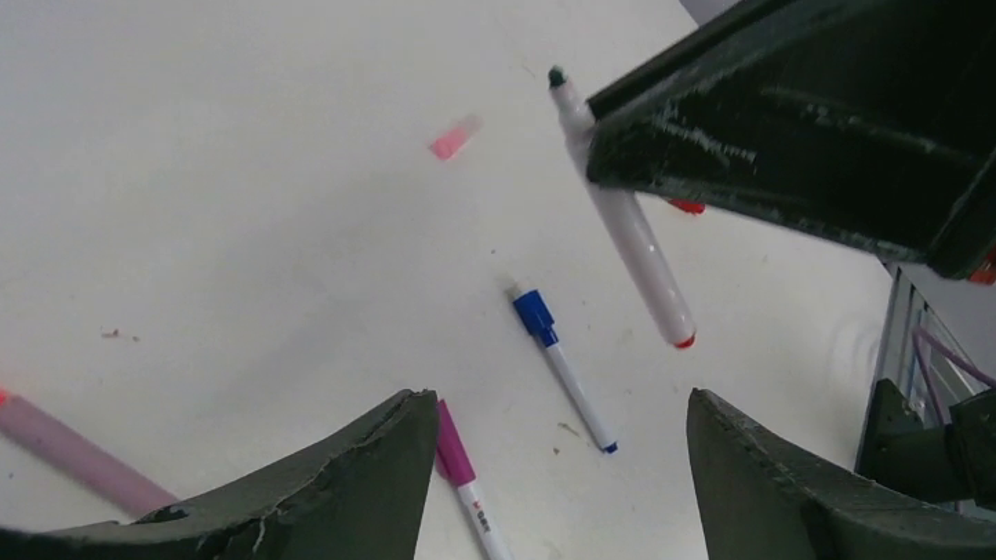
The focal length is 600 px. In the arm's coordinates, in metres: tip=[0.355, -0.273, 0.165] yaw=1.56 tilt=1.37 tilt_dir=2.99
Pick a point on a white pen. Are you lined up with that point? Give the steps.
White pen: at (620, 211)
Where the gripper would land if lowered vertically: (364, 495)
Gap right in the image ≈ -0.005 m, after correcting for the viewing angle (in raw pixels, the point is right of the landing spot)
Gap up in the image ≈ 0.037 m
Image right, in the arm's axes = (cos(yaw), sin(yaw)) = (cos(1.56), sin(1.56)) = (0.011, 1.000)
Image up, in the arm's axes = (-sin(yaw), cos(yaw)) = (-1.000, 0.011)
Move = gap right × image right + gap up × image up = -0.005 × (0.011, 1.000) + 0.037 × (-1.000, 0.011) = (-0.037, -0.005) m
Target = tip + move = (0.355, -0.273) + (-0.037, -0.005) = (0.318, -0.278) m
Length of the move = √((-0.037)² + (-0.005)²) = 0.037 m
Lined up (within 0.02 m)? 0.037 ≥ 0.02, so no
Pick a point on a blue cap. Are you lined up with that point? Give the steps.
Blue cap: at (530, 308)
Where the gripper would land if lowered vertically: (364, 495)
Gap right in the image ≈ 0.076 m
Gap up in the image ≈ 0.113 m
Image right, in the arm's axes = (cos(yaw), sin(yaw)) = (cos(1.56), sin(1.56)) = (0.011, 1.000)
Image up, in the arm's axes = (-sin(yaw), cos(yaw)) = (-1.000, 0.011)
Move = gap right × image right + gap up × image up = 0.076 × (0.011, 1.000) + 0.113 × (-1.000, 0.011) = (-0.112, 0.077) m
Target = tip + move = (0.355, -0.273) + (-0.112, 0.077) = (0.243, -0.196) m
Length of the move = √((-0.112)² + 0.077²) = 0.136 m
Lined up (within 0.02 m)? 0.136 ≥ 0.02, so no
